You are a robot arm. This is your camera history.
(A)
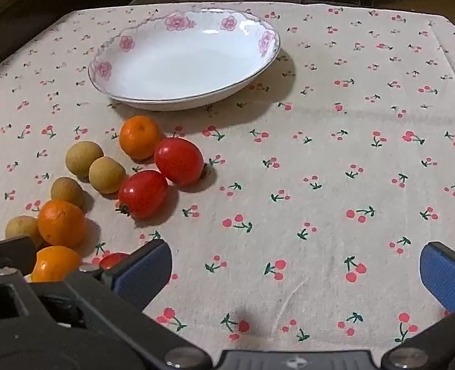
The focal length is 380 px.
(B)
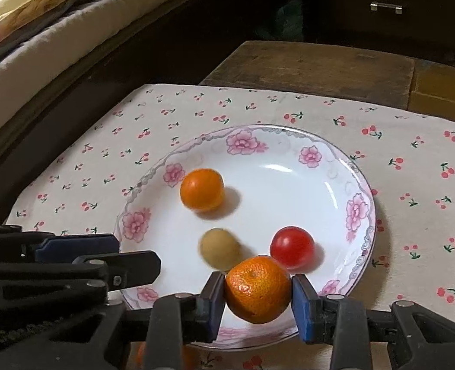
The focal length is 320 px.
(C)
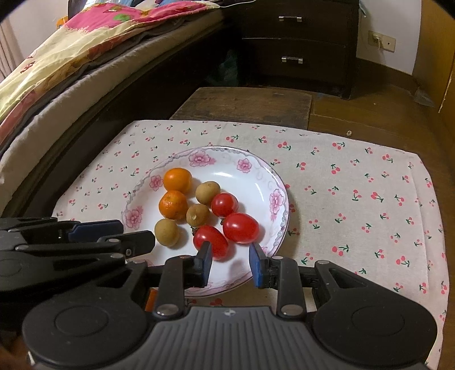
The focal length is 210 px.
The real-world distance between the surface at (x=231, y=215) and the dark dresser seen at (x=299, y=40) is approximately 85.6 cm.
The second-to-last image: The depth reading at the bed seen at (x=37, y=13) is 33.6 cm.
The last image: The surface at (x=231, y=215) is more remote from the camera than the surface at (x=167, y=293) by 13.9 cm.
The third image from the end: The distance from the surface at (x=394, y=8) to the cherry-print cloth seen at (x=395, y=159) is 101.8 cm.
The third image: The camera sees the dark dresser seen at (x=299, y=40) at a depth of 66.0 cm.
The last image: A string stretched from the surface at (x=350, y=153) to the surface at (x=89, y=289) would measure 31.7 cm.
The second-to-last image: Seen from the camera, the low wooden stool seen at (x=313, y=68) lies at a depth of 40.0 cm.
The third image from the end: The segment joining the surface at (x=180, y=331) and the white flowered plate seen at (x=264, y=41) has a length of 27.9 cm.
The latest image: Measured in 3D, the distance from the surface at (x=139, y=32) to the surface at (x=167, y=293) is 59.2 cm.
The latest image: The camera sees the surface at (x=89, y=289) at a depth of 5.7 cm.
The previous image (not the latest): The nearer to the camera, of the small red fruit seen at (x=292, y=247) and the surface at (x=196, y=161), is the small red fruit seen at (x=292, y=247).
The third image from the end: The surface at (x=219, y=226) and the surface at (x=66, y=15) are 48.1 cm apart.
